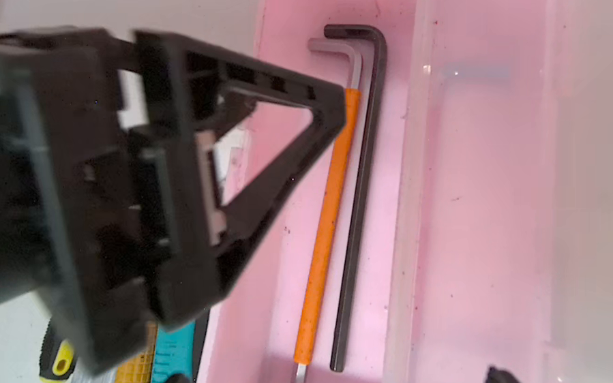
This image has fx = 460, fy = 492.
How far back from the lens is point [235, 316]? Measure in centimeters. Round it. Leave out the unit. 25
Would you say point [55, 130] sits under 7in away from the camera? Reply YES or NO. YES
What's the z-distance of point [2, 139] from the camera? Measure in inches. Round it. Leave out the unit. 4
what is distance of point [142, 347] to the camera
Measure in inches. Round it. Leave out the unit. 4
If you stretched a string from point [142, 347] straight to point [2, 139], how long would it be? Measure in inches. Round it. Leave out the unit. 2
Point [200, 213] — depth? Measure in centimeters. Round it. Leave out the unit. 11
